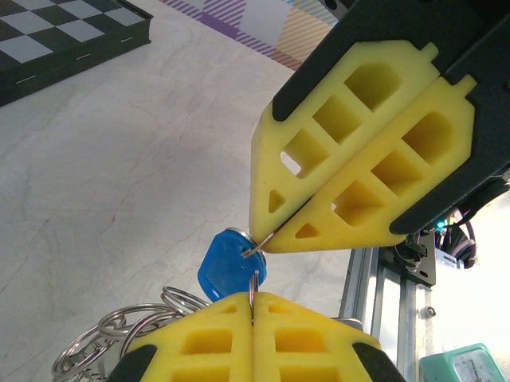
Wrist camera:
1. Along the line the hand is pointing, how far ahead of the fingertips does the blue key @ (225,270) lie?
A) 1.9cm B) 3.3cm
A)
